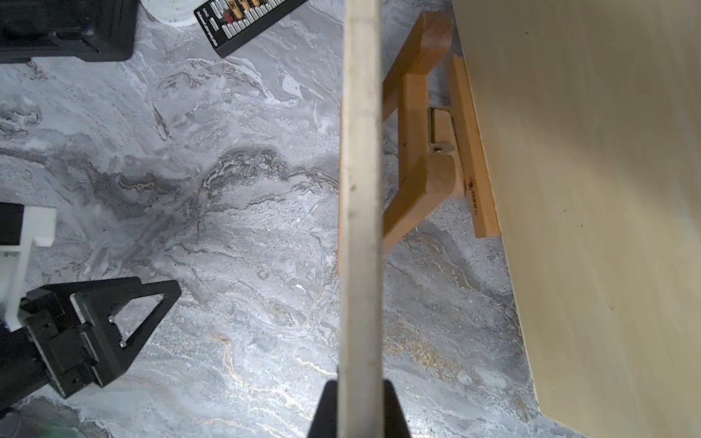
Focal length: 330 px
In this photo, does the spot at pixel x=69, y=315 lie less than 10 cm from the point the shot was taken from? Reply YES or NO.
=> NO
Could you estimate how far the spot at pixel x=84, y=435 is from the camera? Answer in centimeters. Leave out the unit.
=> 43.3
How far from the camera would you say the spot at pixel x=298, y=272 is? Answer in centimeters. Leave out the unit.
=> 42.4
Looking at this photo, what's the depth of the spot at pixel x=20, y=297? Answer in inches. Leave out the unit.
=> 10.3
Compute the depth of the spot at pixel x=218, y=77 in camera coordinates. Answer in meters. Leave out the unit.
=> 0.463
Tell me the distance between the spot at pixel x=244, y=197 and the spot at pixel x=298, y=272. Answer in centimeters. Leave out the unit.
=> 11.6
